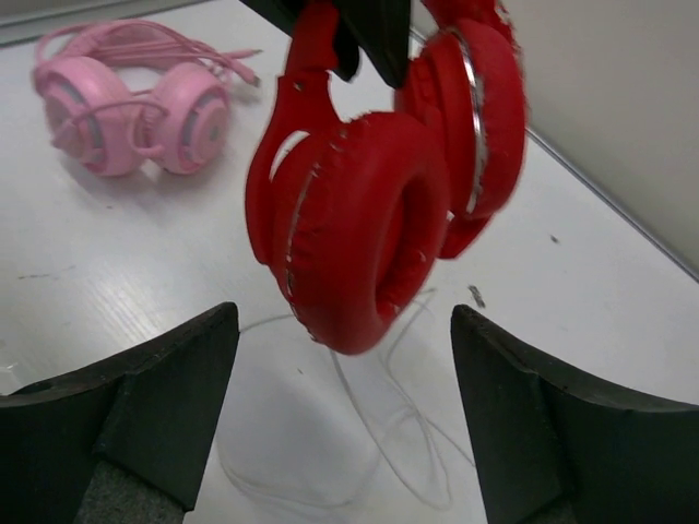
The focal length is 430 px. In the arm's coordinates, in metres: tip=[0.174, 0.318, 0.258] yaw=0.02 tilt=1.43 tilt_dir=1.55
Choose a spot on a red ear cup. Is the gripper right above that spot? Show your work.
Red ear cup: pixel (360, 191)
Going straight down, the gripper lands at: (342, 313)
Offset right in the image ≈ -0.005 m (measured parallel to the ground, though from here the point appears right of the landing spot)
Offset up in the image ≈ 0.021 m
Image right, in the arm's axes = (cos(yaw), sin(yaw)) = (cos(0.02), sin(0.02)) = (1.000, 0.020)
Image up, in the arm's axes = (-sin(yaw), cos(yaw)) = (-0.020, 1.000)
Move = offset right · image right + offset up · image up = -0.005 · (1.000, 0.020) + 0.021 · (-0.020, 1.000) = (-0.005, 0.021) m
New position = tip + move = (0.174, 0.318) + (-0.005, 0.021) = (0.169, 0.339) m
Distance to move = √((-0.005)² + 0.021²) = 0.022 m
Lined up (within 0.02 m)? 0.022 ≥ 0.02, so no
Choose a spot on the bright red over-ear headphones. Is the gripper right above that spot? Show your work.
Bright red over-ear headphones: pixel (351, 226)
Going straight down, the gripper lands at: (342, 313)
Offset right in the image ≈ -0.006 m (measured parallel to the ground, though from here the point appears right of the landing spot)
Offset up in the image ≈ 0.011 m
Image right, in the arm's axes = (cos(yaw), sin(yaw)) = (cos(0.02), sin(0.02)) = (1.000, 0.020)
Image up, in the arm's axes = (-sin(yaw), cos(yaw)) = (-0.020, 1.000)
Move = offset right · image right + offset up · image up = -0.006 · (1.000, 0.020) + 0.011 · (-0.020, 1.000) = (-0.006, 0.011) m
New position = tip + move = (0.174, 0.318) + (-0.006, 0.011) = (0.168, 0.329) m
Distance to move = √((-0.006)² + 0.011²) = 0.013 m
Lined up (within 0.02 m)? 0.013 < 0.02, so yes
